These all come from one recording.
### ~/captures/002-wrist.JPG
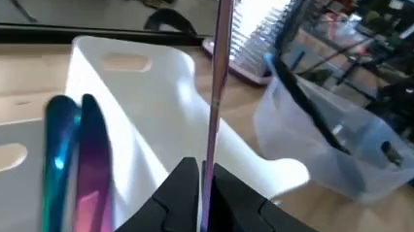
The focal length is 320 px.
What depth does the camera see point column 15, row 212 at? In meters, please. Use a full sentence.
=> From where the picture was taken, point column 15, row 212 is about 0.194 metres away.
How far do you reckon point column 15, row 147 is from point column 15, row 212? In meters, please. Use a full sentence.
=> The real-world distance between point column 15, row 147 and point column 15, row 212 is approximately 0.062 metres.
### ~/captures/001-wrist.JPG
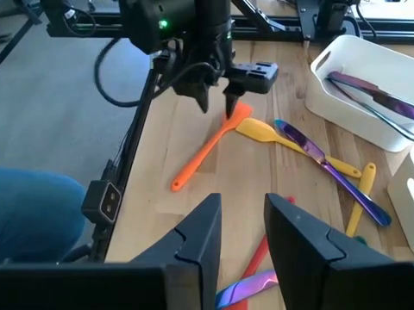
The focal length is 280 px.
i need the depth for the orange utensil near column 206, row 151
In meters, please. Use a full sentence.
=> The orange utensil near column 206, row 151 is at a depth of 0.452 metres.
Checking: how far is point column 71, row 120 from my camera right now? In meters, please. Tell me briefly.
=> Point column 71, row 120 sits 1.688 metres from the camera.
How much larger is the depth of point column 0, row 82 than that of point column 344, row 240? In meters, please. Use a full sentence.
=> The depth of point column 0, row 82 minus the depth of point column 344, row 240 comes out to 1.903 metres.
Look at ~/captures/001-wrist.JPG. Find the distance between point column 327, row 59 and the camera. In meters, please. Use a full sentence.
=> Along the camera's viewing axis, point column 327, row 59 is 0.495 metres out.
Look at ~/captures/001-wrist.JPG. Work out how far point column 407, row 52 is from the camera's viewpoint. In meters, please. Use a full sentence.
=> The camera sees point column 407, row 52 at a depth of 0.581 metres.
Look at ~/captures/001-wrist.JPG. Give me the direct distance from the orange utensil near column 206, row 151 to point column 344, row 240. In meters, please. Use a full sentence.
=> In the real scene, the orange utensil near column 206, row 151 and point column 344, row 240 are separated by 0.389 metres, point to point.
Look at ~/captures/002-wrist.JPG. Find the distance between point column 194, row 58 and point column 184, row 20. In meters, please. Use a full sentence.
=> Measured in 3D, the distance from point column 194, row 58 to point column 184, row 20 is 0.095 metres.
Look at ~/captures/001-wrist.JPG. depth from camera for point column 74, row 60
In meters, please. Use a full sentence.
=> The range from the camera to point column 74, row 60 is 2.050 metres.
